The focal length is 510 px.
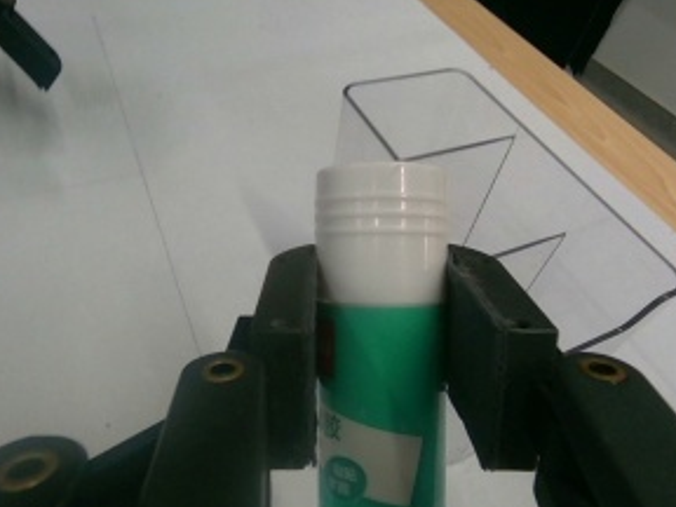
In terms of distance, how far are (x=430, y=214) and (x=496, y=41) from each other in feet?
1.607

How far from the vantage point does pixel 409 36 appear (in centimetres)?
45.3

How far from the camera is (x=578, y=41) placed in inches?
66.28

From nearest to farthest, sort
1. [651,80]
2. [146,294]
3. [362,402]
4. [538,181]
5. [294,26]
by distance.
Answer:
[362,402] → [538,181] → [146,294] → [294,26] → [651,80]

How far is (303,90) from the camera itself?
37.8 centimetres

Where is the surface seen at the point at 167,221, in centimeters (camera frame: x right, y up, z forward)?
(-9.4, 1.7, 28.1)

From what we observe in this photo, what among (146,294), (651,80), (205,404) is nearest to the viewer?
(205,404)

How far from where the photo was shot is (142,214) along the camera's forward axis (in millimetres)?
282

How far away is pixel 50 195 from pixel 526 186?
0.248 meters

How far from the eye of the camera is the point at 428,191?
0.311 feet

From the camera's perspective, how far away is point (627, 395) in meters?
0.063

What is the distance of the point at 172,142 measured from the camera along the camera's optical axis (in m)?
0.324

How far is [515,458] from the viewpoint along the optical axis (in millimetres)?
74

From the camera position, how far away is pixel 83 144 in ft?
1.023

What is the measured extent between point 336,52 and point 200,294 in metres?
0.259

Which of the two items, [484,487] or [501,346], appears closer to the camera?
[501,346]

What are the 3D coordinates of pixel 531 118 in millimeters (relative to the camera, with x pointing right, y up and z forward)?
(149, 104, 395)

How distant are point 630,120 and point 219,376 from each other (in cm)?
195.9

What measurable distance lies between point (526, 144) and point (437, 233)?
0.128 m

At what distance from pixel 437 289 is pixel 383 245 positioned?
13 mm

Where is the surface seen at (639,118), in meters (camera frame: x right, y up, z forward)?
(0.986, 0.441, 1.670)

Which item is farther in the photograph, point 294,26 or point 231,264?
point 294,26

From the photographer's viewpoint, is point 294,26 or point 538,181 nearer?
point 538,181
